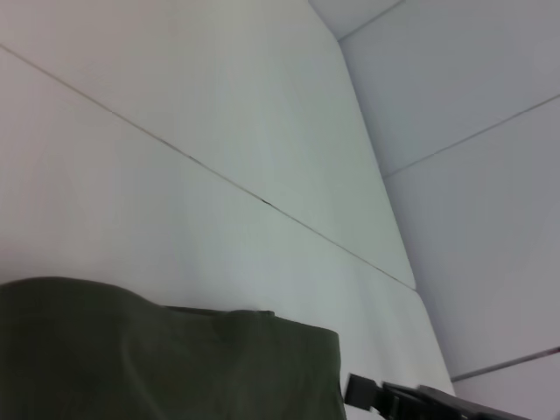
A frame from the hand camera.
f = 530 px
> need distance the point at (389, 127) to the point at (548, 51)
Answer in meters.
0.286m.
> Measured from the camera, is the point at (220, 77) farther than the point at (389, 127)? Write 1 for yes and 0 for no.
0
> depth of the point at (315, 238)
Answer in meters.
0.589m.
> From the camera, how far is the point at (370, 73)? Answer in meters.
1.064m.
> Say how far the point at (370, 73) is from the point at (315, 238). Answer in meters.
0.583m.
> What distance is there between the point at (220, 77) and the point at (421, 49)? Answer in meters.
0.603m.
